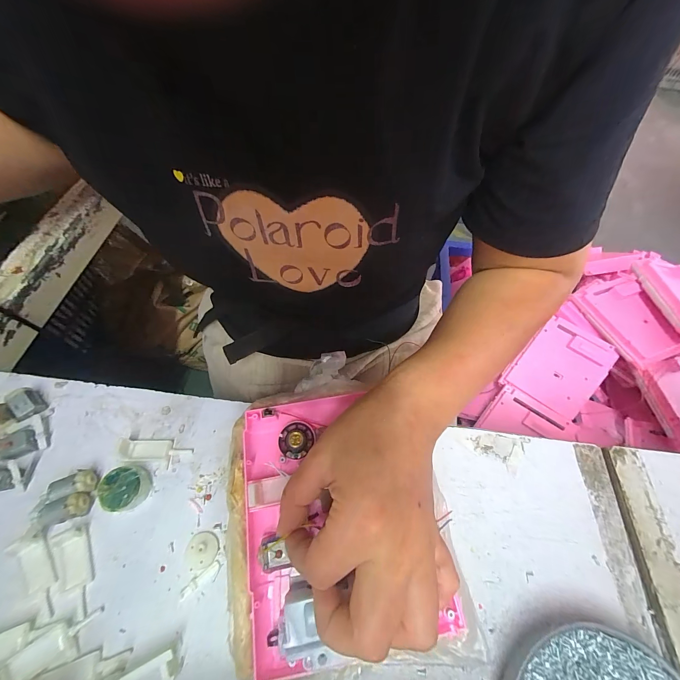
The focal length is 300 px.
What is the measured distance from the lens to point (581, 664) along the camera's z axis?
0.204 metres

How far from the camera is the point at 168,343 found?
0.882 meters

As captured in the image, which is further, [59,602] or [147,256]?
[147,256]

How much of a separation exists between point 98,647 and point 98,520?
8.1cm

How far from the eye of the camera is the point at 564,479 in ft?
0.912

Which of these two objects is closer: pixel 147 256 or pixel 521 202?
pixel 521 202

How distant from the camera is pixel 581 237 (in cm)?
23.6

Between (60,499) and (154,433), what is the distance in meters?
0.074

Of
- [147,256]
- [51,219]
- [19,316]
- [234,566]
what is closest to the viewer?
[234,566]

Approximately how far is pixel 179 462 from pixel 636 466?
41.2cm

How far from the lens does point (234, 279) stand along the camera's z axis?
335 millimetres

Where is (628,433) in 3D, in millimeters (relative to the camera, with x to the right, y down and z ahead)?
(513, 167, 538)

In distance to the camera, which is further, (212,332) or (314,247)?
(212,332)

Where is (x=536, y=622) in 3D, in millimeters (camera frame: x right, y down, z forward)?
(145, 209, 224)

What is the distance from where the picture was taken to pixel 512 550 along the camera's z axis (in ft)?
0.807

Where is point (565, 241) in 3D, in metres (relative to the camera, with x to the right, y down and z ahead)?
(0.174, -0.076, 0.234)

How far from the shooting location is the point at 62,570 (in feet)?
0.742

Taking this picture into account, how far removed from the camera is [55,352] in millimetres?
739

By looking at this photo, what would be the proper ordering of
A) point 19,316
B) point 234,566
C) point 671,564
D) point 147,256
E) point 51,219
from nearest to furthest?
point 234,566, point 671,564, point 19,316, point 51,219, point 147,256

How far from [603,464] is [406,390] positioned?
0.237 m

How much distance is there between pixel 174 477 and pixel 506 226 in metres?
0.339

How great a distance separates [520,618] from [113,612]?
29.6 centimetres

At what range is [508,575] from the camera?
23.8cm
